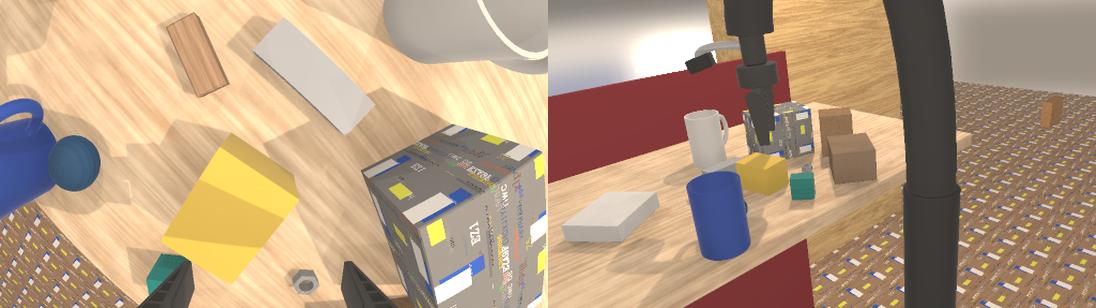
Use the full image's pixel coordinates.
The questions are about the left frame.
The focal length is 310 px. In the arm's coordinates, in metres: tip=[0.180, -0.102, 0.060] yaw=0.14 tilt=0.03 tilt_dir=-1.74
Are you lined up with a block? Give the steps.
Block: at (232, 210)
Spot straight below the gripper: (268, 212)
Error right in the picture ≈ -0.021 m
Error up in the picture ≈ 0.023 m
Picture right, in the arm's axes = (cos(yaw), sin(yaw)) = (cos(0.14), sin(0.14)) = (0.990, 0.140)
Picture up, in the arm's axes = (-sin(yaw), cos(yaw)) = (-0.140, 0.990)
Move = error right · picture right + error up · picture up = -0.021 · (0.990, 0.140) + 0.023 · (-0.140, 0.990) = (-0.024, 0.020) m
Target = tip + move = (0.180, -0.102) + (-0.024, 0.020) = (0.156, -0.082) m
Length of the move = √((-0.024)² + 0.020²) = 0.031 m
Lined up (within 0.02 m)? 0.031 ≥ 0.02, so no
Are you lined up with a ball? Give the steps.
Ball: at (74, 163)
Spot straight below the gripper: (268, 212)
Error right in the picture ≈ -0.135 m
Error up in the picture ≈ 0.048 m
Picture right, in the arm's axes = (cos(yaw), sin(yaw)) = (cos(0.14), sin(0.14)) = (0.990, 0.140)
Picture up, in the arm's axes = (-sin(yaw), cos(yaw)) = (-0.140, 0.990)
Move = error right · picture right + error up · picture up = -0.135 · (0.990, 0.140) + 0.048 · (-0.140, 0.990) = (-0.140, 0.029) m
Target = tip + move = (0.180, -0.102) + (-0.140, 0.029) = (0.040, -0.073) m
Length of the move = √((-0.140)² + 0.029²) = 0.143 m
Lined up (within 0.02 m)? 0.143 ≥ 0.02, so no
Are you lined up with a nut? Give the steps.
Nut: at (307, 286)
Spot straight below the gripper: (268, 212)
Error right in the picture ≈ 0.034 m
Error up in the picture ≈ -0.068 m
Picture right, in the arm's axes = (cos(yaw), sin(yaw)) = (cos(0.14), sin(0.14)) = (0.990, 0.140)
Picture up, in the arm's axes = (-sin(yaw), cos(yaw)) = (-0.140, 0.990)
Move = error right · picture right + error up · picture up = 0.034 · (0.990, 0.140) + (-0.068) · (-0.140, 0.990) = (0.043, -0.063) m
Target = tip + move = (0.180, -0.102) + (0.043, -0.063) = (0.223, -0.165) m
Length of the move = √(0.043² + (-0.063)²) = 0.076 m
Lined up (within 0.02 m)? 0.076 ≥ 0.02, so no
